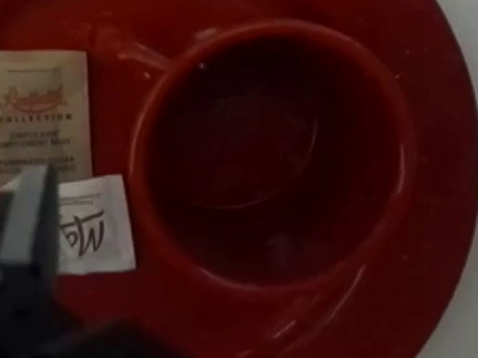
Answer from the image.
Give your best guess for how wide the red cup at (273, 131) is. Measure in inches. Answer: 3.8 inches, roughly.
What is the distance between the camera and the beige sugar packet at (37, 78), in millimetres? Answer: The depth is 335 millimetres.
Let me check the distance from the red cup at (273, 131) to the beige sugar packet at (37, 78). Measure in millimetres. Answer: Estimated: 101 millimetres.
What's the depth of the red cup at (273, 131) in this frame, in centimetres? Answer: Maybe 34.0 centimetres.
